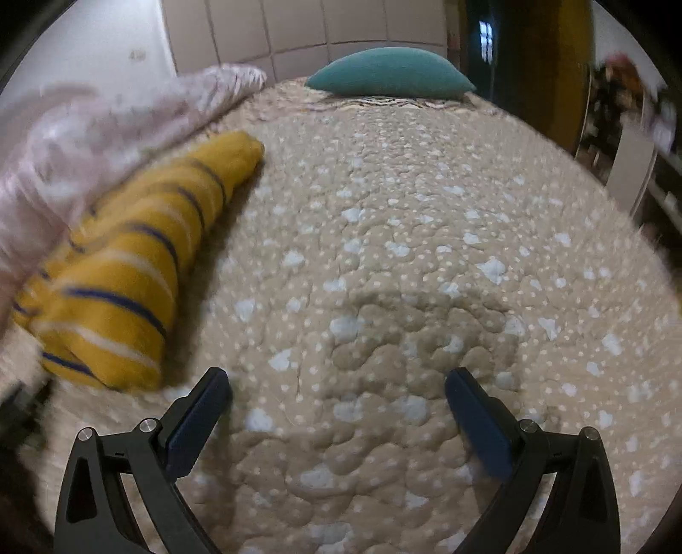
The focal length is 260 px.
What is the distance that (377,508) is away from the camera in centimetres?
7.4

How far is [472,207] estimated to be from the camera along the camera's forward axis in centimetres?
17.9

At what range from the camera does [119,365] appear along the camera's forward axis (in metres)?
0.08

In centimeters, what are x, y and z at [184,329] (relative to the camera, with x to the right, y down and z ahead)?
(-9.1, 2.2, 13.7)

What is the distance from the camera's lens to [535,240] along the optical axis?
0.15m

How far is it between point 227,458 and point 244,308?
81 mm

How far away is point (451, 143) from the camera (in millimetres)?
268

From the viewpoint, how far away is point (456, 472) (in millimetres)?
78

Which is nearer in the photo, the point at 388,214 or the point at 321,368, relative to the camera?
the point at 321,368

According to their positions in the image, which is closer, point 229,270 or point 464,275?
point 464,275

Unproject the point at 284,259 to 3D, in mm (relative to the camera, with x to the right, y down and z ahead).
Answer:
(-33, -21, 161)

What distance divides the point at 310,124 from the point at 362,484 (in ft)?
1.50

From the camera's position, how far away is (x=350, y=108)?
1.420ft

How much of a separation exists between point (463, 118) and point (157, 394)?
546mm

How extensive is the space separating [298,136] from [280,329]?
32.3 cm

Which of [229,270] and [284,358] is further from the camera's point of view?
[229,270]

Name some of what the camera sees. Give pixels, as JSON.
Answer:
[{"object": "shelving", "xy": [640, 141]}]

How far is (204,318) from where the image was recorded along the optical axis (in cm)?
14.0
